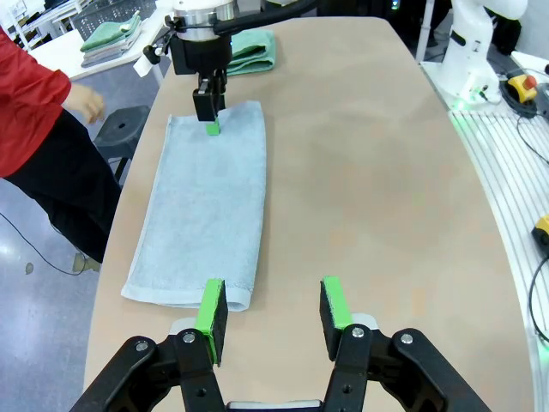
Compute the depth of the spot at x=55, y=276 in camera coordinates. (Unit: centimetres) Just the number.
141.3
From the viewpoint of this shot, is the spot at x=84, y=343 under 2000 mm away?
yes
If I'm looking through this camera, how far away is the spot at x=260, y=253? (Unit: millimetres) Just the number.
405
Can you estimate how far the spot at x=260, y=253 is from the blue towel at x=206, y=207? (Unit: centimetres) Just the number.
11.2
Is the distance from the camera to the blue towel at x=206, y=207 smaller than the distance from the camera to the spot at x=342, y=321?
no
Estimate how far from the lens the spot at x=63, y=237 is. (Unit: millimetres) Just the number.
1549
